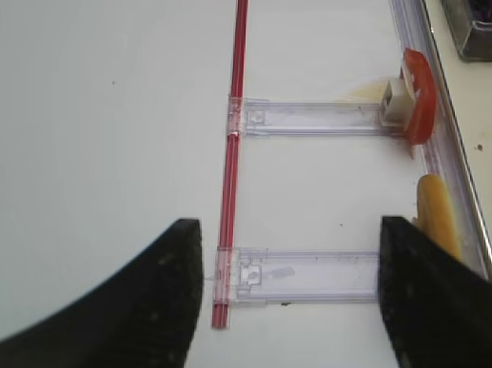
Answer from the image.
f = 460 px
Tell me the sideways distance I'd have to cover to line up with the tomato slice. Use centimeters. right: 10.2
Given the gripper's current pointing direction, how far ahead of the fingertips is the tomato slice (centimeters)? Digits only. 23.6
